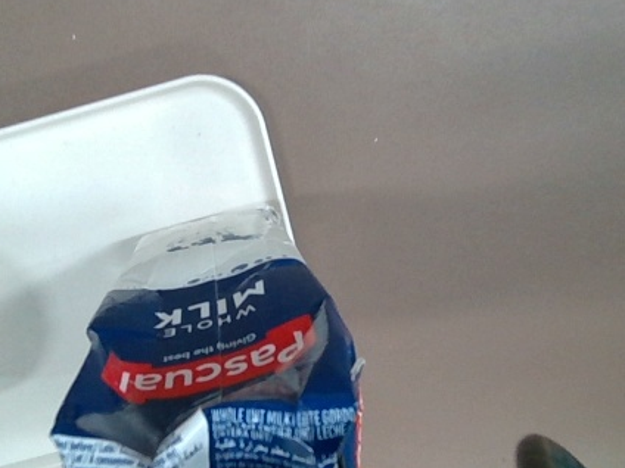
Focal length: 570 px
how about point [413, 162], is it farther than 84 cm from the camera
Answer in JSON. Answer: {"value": false}
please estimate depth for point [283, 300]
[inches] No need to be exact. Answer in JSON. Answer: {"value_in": 5}
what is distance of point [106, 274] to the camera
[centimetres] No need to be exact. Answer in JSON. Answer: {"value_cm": 33}
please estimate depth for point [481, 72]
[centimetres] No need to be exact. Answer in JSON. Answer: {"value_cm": 34}
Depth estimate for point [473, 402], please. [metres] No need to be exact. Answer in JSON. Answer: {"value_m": 0.39}
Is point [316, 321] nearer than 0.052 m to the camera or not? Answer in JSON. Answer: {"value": false}
